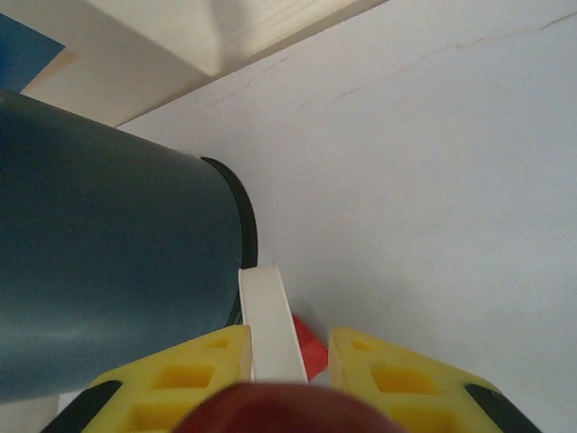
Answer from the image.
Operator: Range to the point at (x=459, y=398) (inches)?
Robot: It's about 2.4 inches away.
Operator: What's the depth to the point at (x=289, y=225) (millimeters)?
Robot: Approximately 301 millimeters.
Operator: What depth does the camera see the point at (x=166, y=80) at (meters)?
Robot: It's about 0.432 meters away.
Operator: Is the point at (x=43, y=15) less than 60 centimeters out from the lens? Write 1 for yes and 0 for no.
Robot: 1
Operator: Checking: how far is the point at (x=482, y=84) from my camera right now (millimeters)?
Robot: Looks like 223 millimeters.
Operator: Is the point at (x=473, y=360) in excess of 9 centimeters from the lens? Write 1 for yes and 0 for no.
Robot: 1
